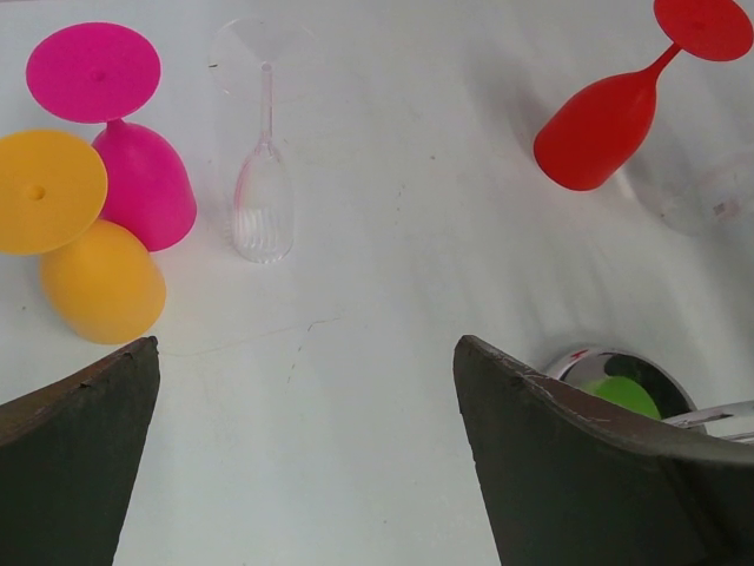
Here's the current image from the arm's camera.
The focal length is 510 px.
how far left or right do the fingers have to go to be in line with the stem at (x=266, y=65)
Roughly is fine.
Left: 2 cm.
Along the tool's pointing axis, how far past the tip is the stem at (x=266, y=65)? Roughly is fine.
18 cm.
